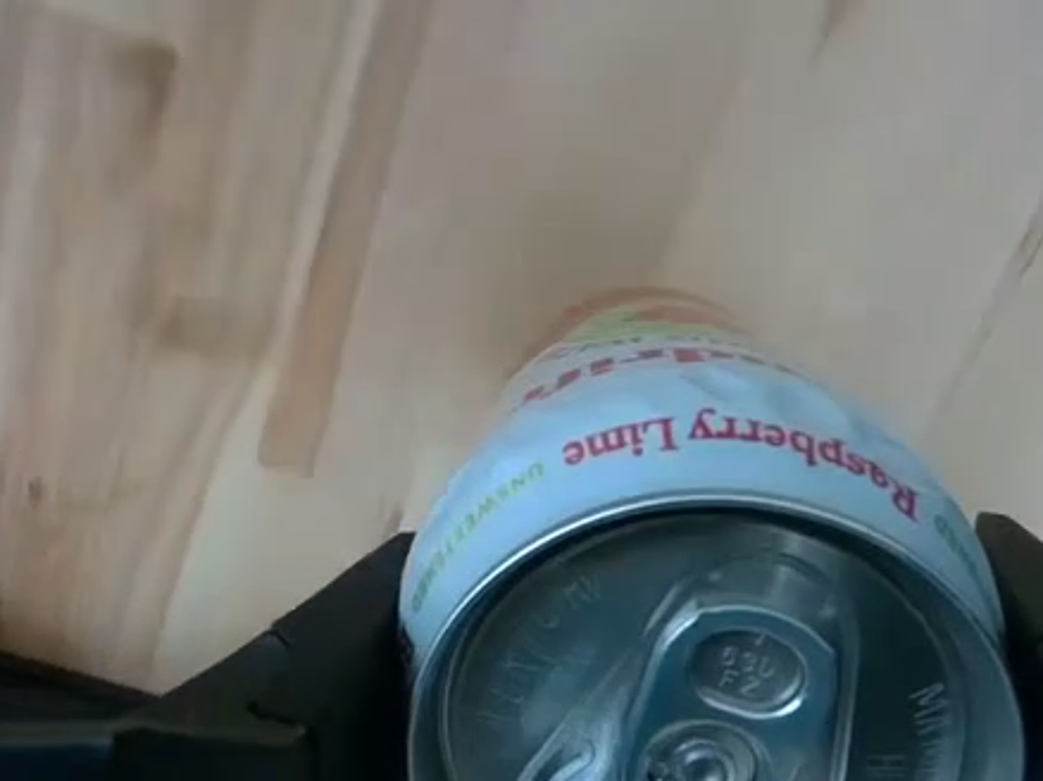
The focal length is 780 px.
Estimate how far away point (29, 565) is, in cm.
22.8
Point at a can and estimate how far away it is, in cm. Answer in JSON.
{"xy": [696, 625], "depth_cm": 7.1}
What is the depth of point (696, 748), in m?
0.075
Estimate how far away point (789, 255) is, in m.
0.213
